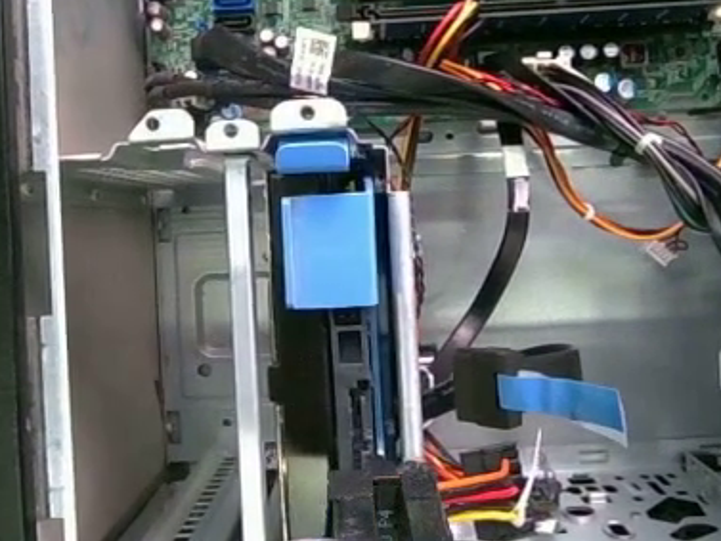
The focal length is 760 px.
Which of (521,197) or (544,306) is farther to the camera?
(544,306)

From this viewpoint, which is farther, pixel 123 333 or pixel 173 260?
pixel 173 260

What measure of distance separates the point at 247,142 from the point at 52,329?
60mm

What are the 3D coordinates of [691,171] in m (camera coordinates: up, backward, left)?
(0.033, -0.248, -0.108)

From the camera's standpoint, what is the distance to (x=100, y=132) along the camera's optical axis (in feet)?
0.834

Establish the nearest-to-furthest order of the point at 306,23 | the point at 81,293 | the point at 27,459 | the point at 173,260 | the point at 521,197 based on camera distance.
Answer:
the point at 27,459, the point at 81,293, the point at 521,197, the point at 306,23, the point at 173,260

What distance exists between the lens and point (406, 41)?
0.300m

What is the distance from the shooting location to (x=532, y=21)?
288 mm

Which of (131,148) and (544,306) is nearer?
(131,148)

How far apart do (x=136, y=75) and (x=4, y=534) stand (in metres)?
0.191

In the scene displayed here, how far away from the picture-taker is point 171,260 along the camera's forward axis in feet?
1.082

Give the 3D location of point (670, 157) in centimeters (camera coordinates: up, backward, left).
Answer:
(3.7, -24.4, -10.0)

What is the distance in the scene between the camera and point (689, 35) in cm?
30.8

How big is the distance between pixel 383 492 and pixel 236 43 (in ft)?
0.537

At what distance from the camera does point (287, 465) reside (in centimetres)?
18.3

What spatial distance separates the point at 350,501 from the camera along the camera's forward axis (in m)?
0.145

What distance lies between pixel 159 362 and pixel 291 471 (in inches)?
6.32

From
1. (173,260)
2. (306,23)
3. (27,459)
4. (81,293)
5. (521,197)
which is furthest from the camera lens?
(173,260)

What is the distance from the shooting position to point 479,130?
321 mm

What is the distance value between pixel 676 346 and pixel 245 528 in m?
0.225

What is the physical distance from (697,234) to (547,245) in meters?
0.064

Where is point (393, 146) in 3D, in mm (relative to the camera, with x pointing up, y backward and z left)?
(43, -263, -11)

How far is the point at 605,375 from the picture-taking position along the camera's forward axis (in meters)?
0.335
